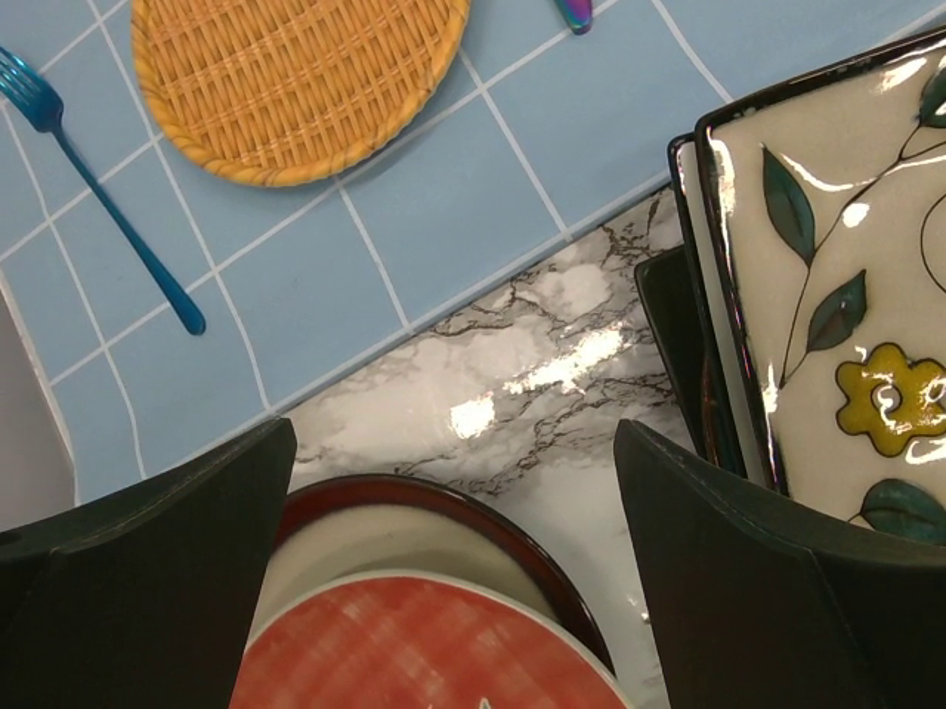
left/right shift for the red-checked plate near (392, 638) ... left 30 mm
the blue fork near (24, 87) horizontal side vs hand ... left
the blue gridded placemat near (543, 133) distance from fingertips ... 167 mm
